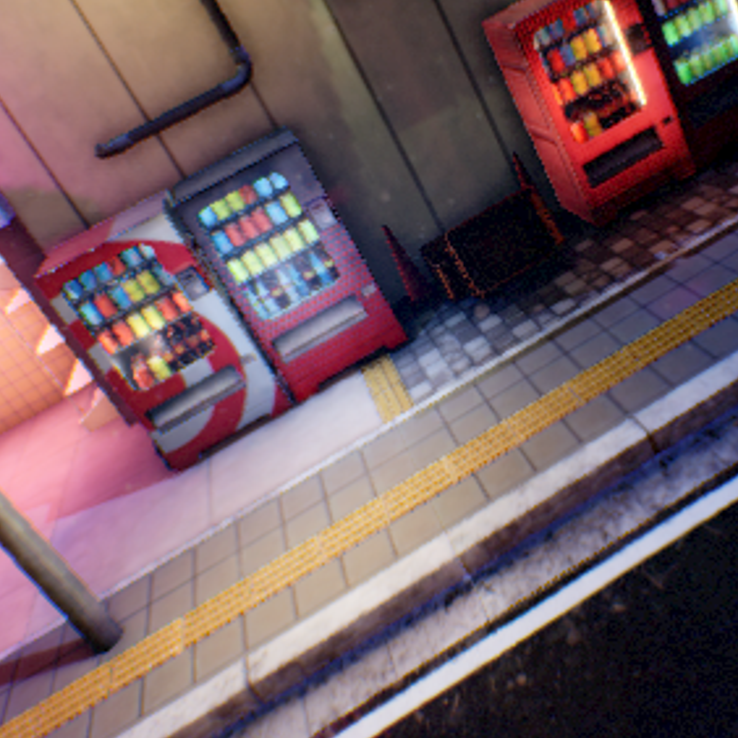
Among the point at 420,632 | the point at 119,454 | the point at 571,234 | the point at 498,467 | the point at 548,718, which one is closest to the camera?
the point at 548,718

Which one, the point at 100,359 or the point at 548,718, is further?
the point at 100,359

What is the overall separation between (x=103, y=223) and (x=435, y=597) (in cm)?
442

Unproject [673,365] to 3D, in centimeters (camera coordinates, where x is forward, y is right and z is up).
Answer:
(549, 207, 3)

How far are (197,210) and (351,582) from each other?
3170mm

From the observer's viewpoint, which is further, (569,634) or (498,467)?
(498,467)

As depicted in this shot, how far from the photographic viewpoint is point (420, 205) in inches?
319

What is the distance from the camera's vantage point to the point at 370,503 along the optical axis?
236 inches

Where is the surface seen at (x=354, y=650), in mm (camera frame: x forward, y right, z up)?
(5297, -44, -1615)

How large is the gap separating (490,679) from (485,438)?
5.66 ft

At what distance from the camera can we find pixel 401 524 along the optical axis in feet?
18.6

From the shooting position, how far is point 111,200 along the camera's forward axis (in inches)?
299

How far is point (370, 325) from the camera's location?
24.6 feet

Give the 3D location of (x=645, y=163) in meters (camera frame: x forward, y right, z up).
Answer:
(7.34, 2.57, 1.91)

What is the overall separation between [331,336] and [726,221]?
3.54 meters

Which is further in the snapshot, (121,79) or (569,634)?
(121,79)

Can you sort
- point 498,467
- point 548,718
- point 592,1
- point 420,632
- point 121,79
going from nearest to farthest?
1. point 548,718
2. point 420,632
3. point 498,467
4. point 592,1
5. point 121,79

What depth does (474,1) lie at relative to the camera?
7369mm

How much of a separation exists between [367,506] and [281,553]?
2.18 ft

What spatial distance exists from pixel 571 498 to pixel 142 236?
391 cm

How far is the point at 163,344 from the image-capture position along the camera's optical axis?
7343mm

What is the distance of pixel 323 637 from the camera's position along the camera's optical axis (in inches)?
206

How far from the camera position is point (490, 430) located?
19.5 ft
